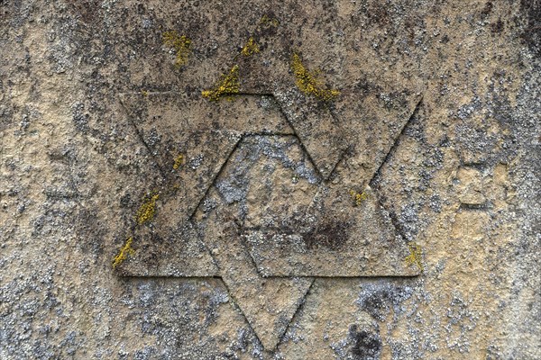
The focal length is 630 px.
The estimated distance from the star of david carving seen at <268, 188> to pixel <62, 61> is 15.9 centimeters.
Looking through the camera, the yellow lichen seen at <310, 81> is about 41.6 centimeters away.
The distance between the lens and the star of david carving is 42.3 centimeters.
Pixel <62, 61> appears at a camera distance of 41.6 centimeters.
